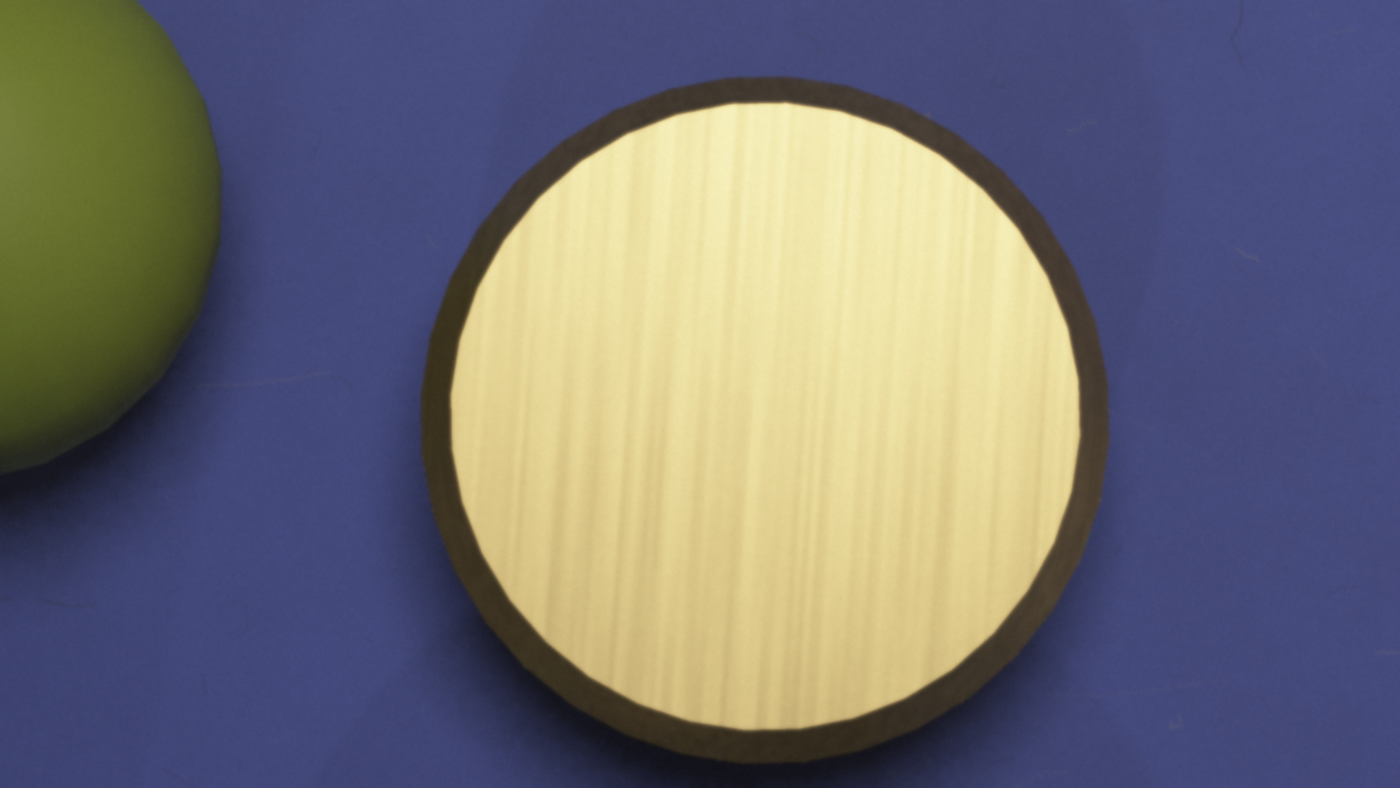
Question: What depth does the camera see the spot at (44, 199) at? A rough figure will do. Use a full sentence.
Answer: The range from the camera to the spot at (44, 199) is 0.58 m.

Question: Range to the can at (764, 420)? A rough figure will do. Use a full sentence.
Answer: The can at (764, 420) has a depth from the camera of 0.60 m.

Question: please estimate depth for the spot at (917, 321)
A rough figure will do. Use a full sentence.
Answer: The estimated depth of the spot at (917, 321) from the camera is 0.60 m.

